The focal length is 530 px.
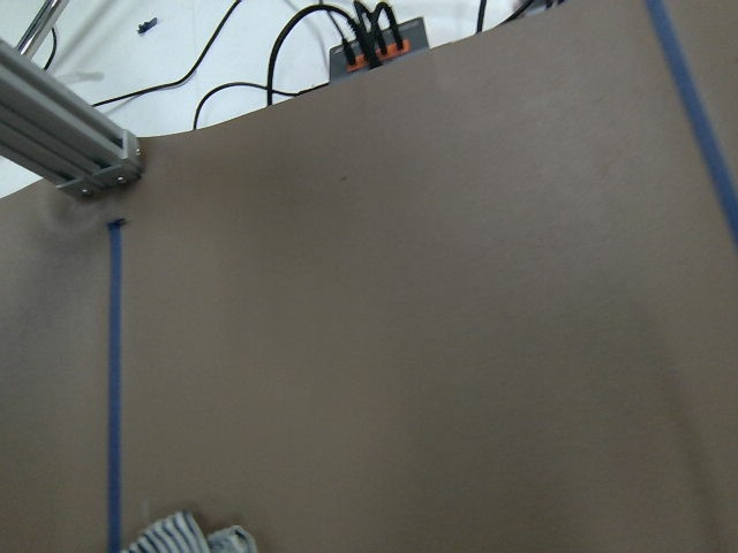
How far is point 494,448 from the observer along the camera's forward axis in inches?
11.51

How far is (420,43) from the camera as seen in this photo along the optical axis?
46.3 cm

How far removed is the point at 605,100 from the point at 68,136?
348 millimetres

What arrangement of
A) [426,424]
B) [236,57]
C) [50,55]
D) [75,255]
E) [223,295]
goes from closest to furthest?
1. [426,424]
2. [223,295]
3. [75,255]
4. [236,57]
5. [50,55]

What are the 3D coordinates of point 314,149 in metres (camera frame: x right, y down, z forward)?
(-0.040, -0.090, 0.380)

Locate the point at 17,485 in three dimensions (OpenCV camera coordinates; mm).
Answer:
(-247, 148, 372)

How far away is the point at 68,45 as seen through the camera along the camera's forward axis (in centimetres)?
65.2

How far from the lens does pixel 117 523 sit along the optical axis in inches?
13.47

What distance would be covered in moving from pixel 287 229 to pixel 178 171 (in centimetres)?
11.0

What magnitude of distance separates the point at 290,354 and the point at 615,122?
0.25m

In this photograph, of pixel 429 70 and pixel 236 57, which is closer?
pixel 429 70

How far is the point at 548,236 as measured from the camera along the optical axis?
12.43 inches

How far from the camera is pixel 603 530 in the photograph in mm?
268

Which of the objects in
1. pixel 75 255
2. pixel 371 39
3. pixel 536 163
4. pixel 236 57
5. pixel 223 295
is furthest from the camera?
pixel 236 57

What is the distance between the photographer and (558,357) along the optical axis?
296mm

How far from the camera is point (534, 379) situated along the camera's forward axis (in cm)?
29.7

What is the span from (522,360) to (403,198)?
12.7cm

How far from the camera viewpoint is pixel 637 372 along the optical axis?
283mm

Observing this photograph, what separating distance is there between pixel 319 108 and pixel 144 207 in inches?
6.06

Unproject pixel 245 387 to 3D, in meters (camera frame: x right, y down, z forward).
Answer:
(-0.081, 0.073, 0.343)

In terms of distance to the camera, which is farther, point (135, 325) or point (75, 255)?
point (75, 255)

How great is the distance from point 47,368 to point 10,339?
48 millimetres

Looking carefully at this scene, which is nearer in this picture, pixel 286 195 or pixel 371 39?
pixel 286 195
